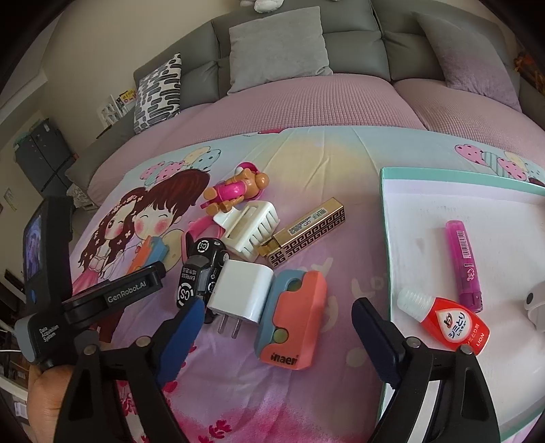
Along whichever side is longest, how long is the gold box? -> 8.0 centimetres.
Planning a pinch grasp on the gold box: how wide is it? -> 2.3 centimetres.
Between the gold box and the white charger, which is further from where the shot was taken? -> The gold box.
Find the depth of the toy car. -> 15.5 centimetres.
